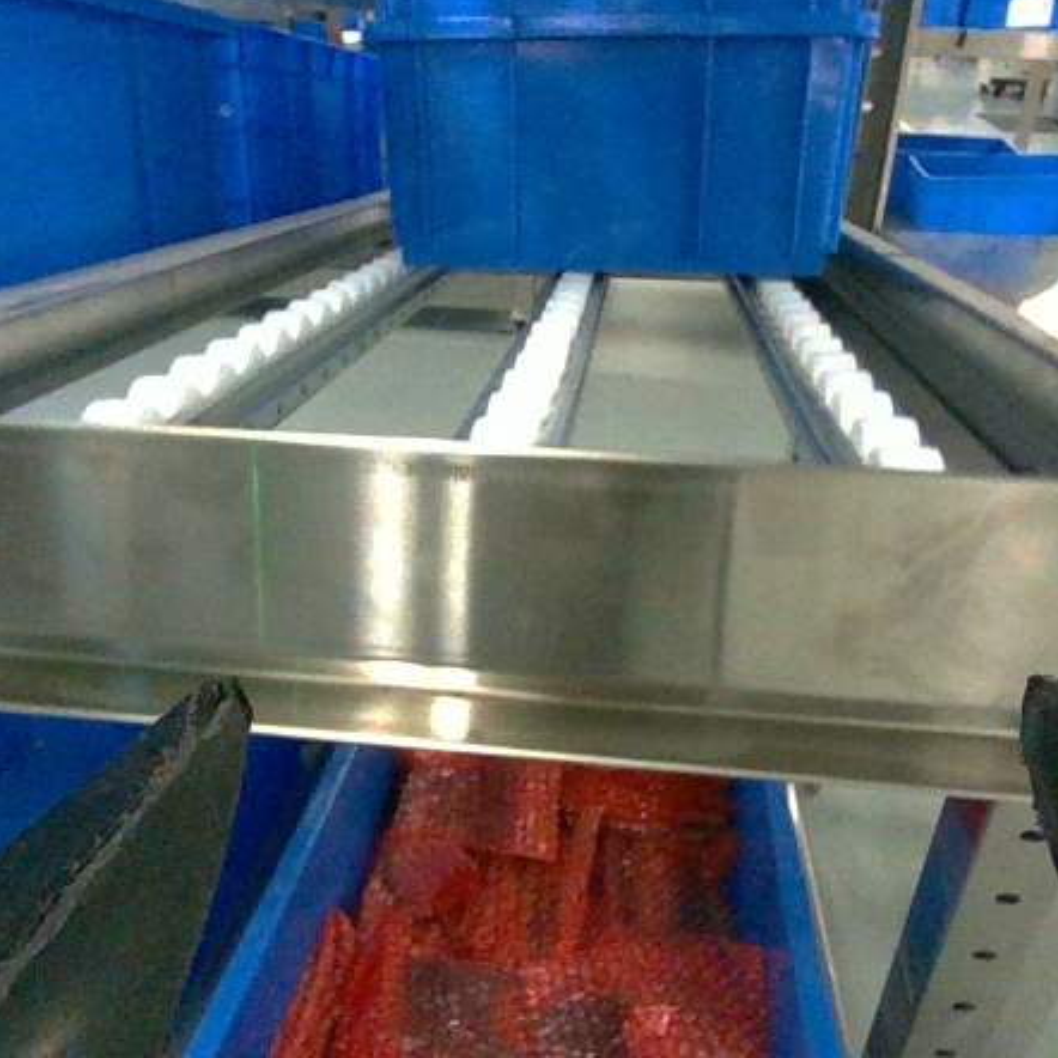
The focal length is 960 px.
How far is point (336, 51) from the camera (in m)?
0.901
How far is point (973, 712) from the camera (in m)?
0.267
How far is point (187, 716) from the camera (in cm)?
8.8
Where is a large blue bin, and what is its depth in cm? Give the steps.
Pixel: (625, 89)
Endpoints: (386, 92), (858, 92)
Span in the image = 858 − 386 = 472 px
Real span ≈ 32.3 cm
Depth = focal length × real span ÷ span in the image = 960 × 32.3 ÷ 472 = 65.7 cm
